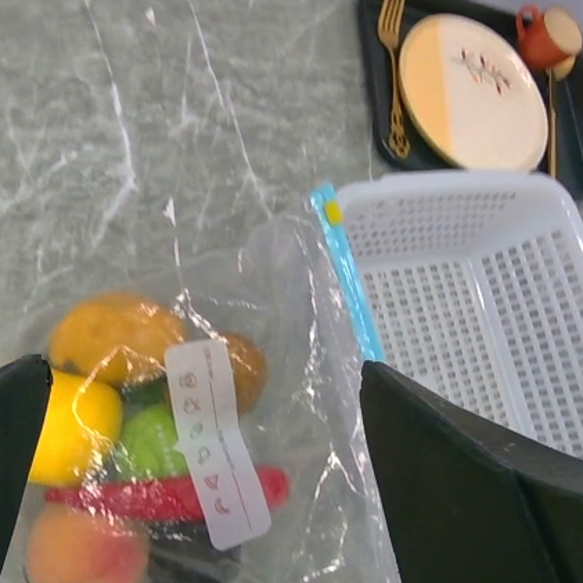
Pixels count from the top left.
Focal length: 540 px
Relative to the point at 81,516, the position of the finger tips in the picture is higher.
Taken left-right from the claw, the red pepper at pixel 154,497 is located 3.6 cm left.
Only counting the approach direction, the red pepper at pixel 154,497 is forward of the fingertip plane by 3.4 cm.
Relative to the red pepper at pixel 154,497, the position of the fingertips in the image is higher.
